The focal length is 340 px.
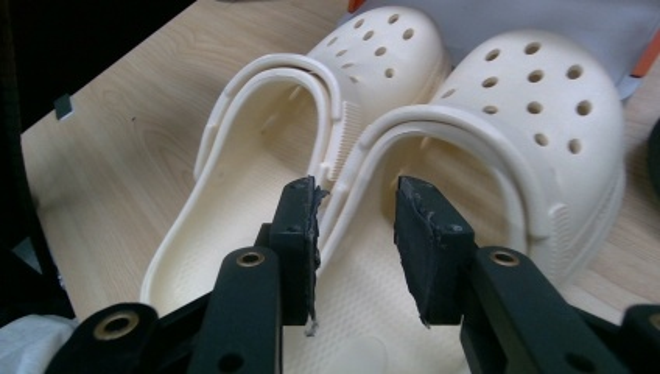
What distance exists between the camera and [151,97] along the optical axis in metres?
0.376

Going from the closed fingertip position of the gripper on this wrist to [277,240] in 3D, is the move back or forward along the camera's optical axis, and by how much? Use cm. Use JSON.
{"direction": "back", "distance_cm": 3.5}

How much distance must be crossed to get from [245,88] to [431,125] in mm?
111

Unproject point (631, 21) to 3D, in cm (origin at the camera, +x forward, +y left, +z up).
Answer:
(23.3, -20.9, 11.5)

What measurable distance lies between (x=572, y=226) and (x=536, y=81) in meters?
0.075

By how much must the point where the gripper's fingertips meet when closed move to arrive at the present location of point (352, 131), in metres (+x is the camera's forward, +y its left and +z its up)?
(0.048, -0.002, 0.035)

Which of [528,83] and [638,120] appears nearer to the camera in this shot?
[528,83]

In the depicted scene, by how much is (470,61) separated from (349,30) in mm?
85

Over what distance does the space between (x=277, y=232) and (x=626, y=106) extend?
0.814ft

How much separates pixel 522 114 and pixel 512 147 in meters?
0.041

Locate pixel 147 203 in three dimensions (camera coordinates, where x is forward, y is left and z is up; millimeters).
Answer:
(288, 155, -13)

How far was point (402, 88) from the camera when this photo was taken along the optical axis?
0.203 meters

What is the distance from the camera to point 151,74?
0.404 meters

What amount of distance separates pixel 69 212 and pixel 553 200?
37.5 centimetres

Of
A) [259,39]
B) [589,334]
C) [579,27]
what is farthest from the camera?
[259,39]

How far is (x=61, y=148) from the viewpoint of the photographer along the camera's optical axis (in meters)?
0.373

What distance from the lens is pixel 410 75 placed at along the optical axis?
205 millimetres

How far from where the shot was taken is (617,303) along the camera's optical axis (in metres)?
0.161

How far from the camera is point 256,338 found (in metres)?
0.053

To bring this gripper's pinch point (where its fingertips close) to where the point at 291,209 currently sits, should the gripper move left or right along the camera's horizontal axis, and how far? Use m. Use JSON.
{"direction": "left", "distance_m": 0.019}

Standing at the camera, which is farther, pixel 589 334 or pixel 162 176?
pixel 162 176

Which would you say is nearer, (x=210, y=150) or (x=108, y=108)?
(x=210, y=150)

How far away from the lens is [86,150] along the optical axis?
0.357 meters

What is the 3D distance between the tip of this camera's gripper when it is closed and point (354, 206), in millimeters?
40

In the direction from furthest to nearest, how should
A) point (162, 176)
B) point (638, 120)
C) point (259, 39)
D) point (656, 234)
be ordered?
1. point (259, 39)
2. point (162, 176)
3. point (638, 120)
4. point (656, 234)

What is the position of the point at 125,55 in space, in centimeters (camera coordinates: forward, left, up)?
(48.9, 29.6, 19.3)

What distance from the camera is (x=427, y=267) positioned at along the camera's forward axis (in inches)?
3.00
